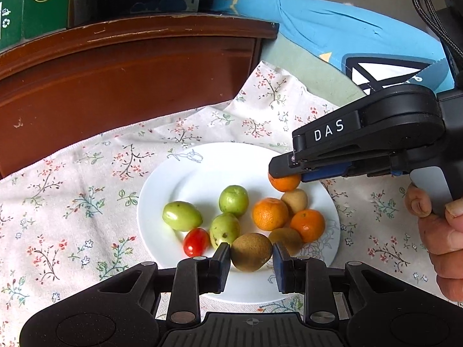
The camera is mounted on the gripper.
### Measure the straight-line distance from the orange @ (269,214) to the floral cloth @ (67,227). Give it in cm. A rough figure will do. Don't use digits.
twenty centimetres

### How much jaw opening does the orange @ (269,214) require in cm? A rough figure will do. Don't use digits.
three centimetres

